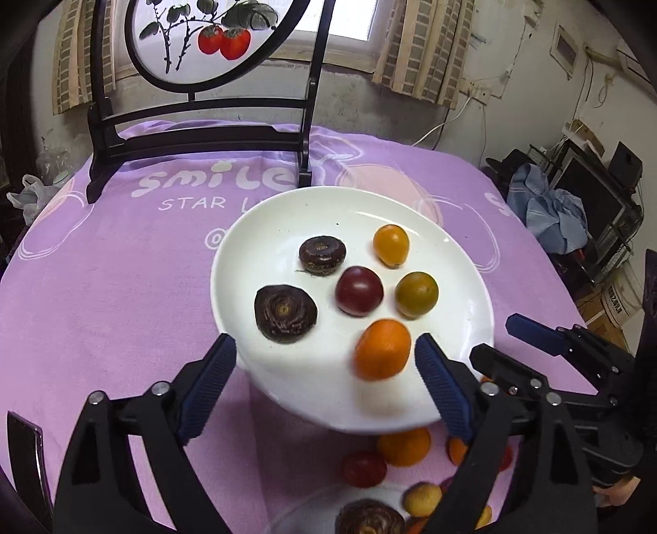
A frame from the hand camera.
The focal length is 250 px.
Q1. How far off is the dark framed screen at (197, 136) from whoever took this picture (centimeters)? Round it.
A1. 30 centimeters

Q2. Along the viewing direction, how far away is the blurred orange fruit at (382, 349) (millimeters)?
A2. 147 millimeters

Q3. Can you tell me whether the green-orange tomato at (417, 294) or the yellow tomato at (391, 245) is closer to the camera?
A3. the green-orange tomato

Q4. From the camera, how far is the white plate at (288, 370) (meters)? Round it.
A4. 0.17 meters

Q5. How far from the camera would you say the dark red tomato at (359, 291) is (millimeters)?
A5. 189 millimeters

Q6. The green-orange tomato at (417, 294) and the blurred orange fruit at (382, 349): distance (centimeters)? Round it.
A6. 7 centimeters

